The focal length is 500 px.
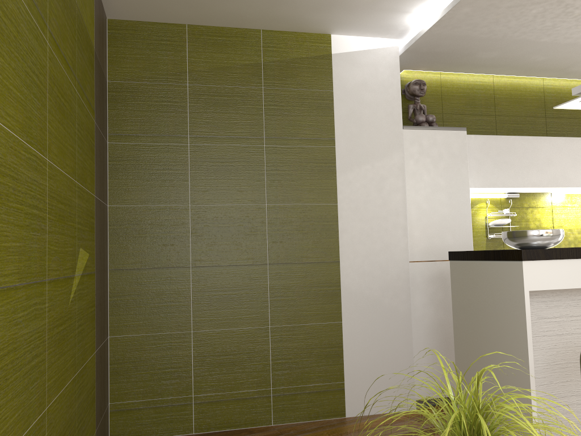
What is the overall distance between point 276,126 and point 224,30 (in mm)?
758

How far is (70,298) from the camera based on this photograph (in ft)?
6.78

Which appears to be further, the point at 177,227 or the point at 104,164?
the point at 177,227

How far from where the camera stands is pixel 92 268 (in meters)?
2.62

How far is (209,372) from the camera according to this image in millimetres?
3326

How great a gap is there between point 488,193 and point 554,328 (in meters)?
1.97

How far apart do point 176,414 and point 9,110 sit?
8.09 ft

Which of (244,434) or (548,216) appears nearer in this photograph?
(244,434)

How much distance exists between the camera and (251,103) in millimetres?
3530

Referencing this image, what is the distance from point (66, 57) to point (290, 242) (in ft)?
6.26

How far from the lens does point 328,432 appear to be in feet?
10.6

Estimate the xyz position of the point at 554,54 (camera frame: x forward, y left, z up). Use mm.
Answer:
(4000, -2095, 1301)

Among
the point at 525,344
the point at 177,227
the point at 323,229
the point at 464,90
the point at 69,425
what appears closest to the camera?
the point at 69,425

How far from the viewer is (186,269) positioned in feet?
11.0

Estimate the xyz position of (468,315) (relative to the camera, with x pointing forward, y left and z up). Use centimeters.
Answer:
(282, -100, -55)

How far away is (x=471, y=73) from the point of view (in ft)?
14.4

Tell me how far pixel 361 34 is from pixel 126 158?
1916 millimetres

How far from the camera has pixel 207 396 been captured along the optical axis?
3311 mm

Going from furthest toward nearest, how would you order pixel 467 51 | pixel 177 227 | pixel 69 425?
pixel 467 51 > pixel 177 227 > pixel 69 425

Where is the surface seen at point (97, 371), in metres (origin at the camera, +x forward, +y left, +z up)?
(2.74, 1.05, -0.83)

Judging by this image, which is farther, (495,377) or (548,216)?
(548,216)

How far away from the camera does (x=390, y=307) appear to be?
3.64 meters

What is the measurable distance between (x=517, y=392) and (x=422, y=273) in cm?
137
